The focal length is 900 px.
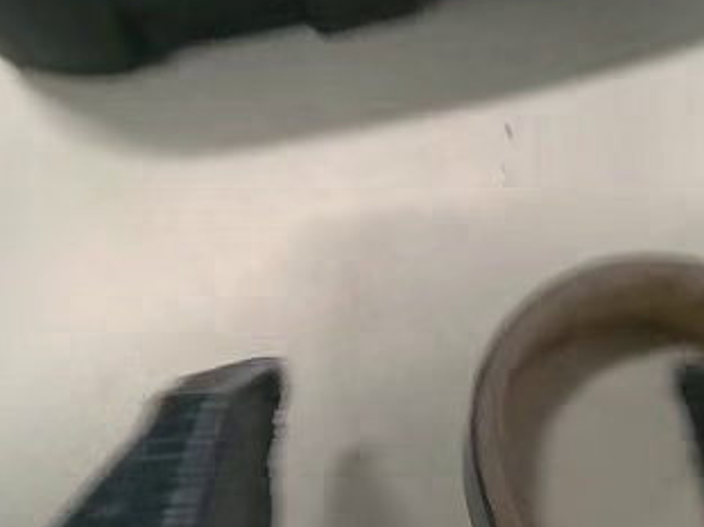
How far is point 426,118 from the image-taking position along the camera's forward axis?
14.2 cm

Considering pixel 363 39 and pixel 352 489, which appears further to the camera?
pixel 363 39

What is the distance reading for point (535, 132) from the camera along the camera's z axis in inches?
5.49

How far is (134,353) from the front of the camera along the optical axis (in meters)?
0.128

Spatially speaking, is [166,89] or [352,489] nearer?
[352,489]

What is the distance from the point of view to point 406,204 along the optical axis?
136 mm

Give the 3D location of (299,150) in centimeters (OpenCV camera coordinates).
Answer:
(-0.8, -1.7, 14.1)

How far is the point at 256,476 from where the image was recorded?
10.5 cm

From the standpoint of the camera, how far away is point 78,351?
12.9 cm

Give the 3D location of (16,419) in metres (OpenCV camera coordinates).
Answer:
(-0.046, 0.022, 0.125)

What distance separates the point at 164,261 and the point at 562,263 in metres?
0.058

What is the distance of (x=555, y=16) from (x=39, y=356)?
0.096m

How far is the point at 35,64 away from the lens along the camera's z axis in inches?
5.78

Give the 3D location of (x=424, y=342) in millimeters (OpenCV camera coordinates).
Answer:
(10, 11, 126)

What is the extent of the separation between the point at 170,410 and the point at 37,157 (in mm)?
68

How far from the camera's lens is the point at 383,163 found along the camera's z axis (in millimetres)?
139

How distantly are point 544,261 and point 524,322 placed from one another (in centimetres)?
1.1

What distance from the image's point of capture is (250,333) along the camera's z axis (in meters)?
0.128

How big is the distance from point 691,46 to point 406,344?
0.069 metres
